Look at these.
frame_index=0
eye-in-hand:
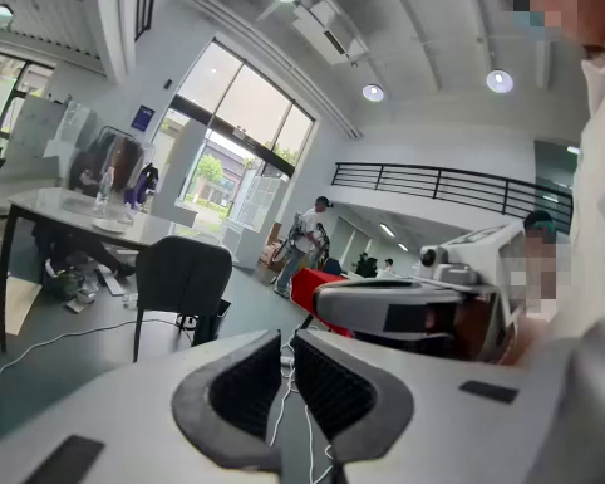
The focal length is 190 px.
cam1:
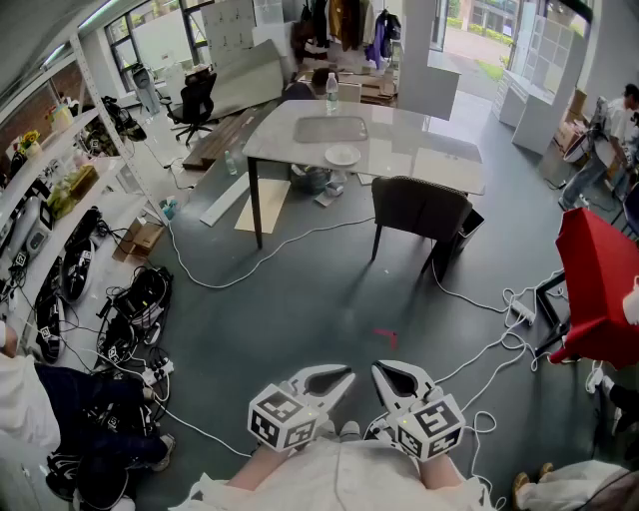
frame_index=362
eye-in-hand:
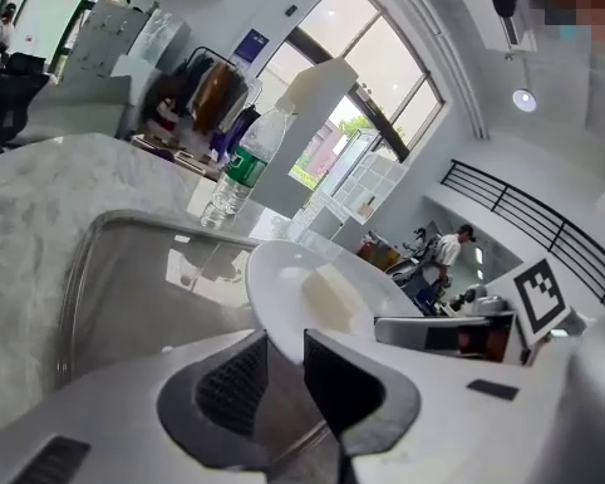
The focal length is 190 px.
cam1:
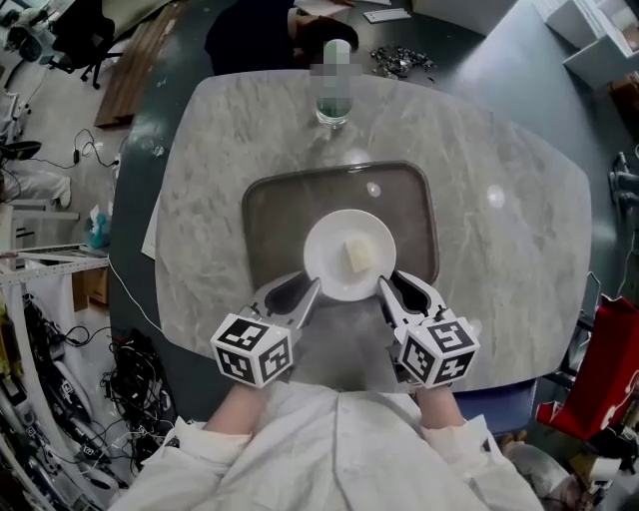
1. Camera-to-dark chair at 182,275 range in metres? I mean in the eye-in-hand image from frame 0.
~0.71 metres.
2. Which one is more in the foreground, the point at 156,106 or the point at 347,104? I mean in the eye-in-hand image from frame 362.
The point at 156,106.
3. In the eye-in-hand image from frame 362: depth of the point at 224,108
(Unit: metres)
~1.97 metres.
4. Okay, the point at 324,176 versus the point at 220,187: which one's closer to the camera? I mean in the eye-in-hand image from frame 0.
The point at 220,187.
